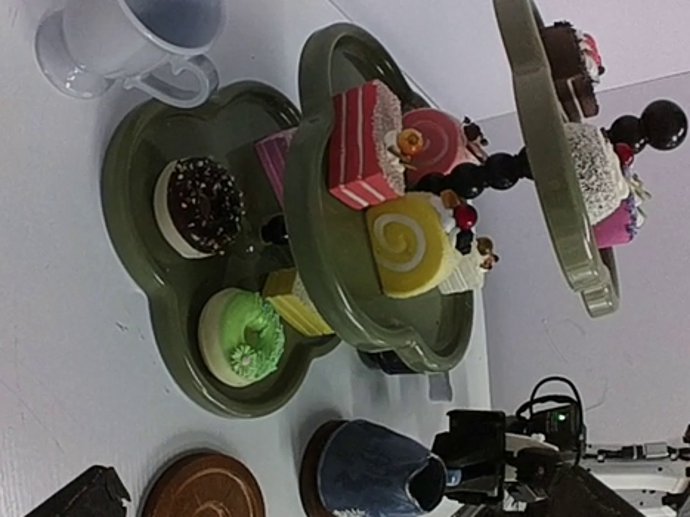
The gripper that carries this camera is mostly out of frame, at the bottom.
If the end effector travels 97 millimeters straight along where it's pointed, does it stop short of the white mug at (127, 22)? yes
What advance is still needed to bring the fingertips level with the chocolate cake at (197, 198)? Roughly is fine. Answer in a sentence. Only counting the approach direction, the chocolate cake at (197, 198) is forward of the fingertip plane by 235 millimeters.
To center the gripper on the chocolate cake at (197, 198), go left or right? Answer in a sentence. The lateral correction needed for the chocolate cake at (197, 198) is to the left.
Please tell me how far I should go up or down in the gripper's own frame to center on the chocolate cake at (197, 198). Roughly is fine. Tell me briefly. The gripper should go 21 millimeters down.
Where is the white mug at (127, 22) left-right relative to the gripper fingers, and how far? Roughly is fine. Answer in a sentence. Compared with the fingertips, the white mug at (127, 22) sits off to the side by 103 millimeters to the left.
